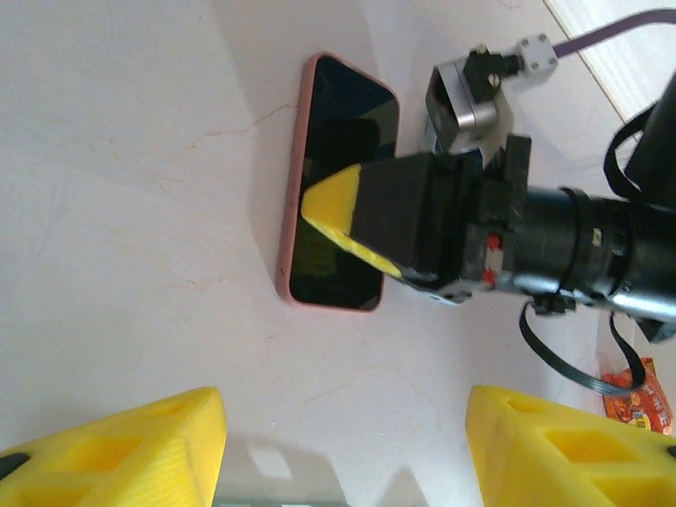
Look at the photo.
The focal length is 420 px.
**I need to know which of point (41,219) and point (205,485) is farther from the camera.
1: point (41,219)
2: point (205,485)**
1

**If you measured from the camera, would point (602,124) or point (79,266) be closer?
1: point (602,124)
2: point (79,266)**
2

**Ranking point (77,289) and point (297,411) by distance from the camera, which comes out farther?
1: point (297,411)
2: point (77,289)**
1

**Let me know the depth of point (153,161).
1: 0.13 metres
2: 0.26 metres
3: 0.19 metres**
3

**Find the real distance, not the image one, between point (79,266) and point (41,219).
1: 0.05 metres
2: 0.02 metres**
2

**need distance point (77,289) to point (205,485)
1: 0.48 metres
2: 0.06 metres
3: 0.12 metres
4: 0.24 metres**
3

